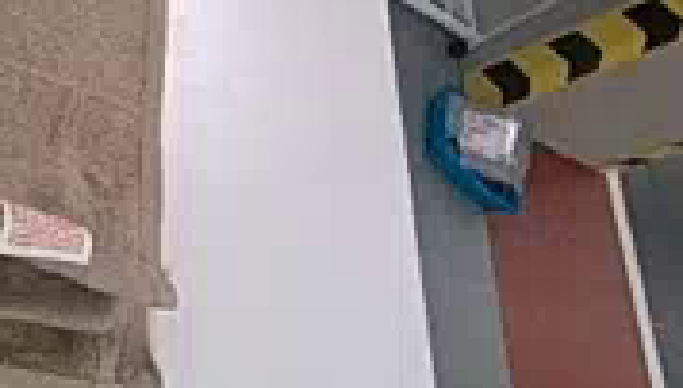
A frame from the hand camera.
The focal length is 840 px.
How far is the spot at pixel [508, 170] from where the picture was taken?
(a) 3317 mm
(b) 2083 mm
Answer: (b)
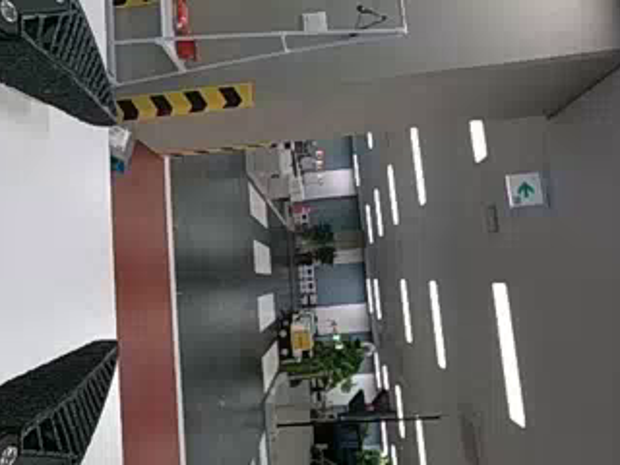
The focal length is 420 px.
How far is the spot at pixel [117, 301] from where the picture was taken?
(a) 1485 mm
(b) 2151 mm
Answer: (b)
